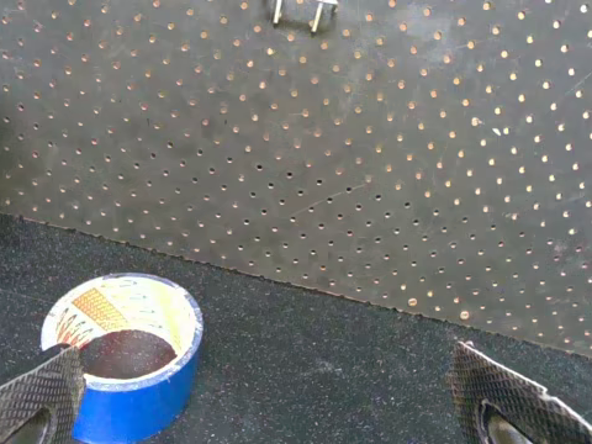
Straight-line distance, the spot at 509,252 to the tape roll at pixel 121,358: 0.329 meters.
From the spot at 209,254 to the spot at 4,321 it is 0.167 meters.
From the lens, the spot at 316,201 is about 0.352 meters away.
